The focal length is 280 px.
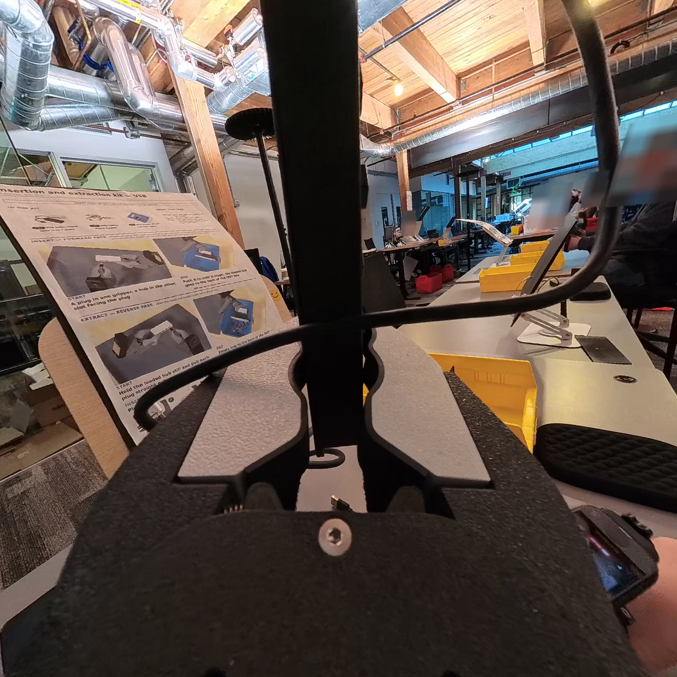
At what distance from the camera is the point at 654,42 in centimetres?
364.5

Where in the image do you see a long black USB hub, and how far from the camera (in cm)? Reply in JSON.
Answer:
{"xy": [315, 183], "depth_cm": 7.4}

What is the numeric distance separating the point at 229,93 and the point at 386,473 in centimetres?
379.3

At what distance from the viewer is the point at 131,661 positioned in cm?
3.7

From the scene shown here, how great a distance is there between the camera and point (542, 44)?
3684 millimetres

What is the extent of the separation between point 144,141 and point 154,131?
0.569ft

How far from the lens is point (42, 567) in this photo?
1.322ft

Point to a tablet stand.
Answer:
[546,329]

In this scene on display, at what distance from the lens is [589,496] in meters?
0.373

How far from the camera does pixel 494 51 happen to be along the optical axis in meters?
4.326

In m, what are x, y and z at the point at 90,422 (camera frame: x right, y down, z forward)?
(-0.276, 0.093, 0.316)

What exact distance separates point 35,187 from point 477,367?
2.566 feet

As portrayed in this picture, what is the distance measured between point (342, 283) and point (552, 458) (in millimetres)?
492

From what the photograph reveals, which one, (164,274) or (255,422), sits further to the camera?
(164,274)

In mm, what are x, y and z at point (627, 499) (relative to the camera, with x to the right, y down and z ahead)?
(366, 204, 360)

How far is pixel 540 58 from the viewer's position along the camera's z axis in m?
3.988

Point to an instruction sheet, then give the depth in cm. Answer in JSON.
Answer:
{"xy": [121, 293], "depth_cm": 37.2}

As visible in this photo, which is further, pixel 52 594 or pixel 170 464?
pixel 52 594

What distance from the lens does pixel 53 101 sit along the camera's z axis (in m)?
2.458
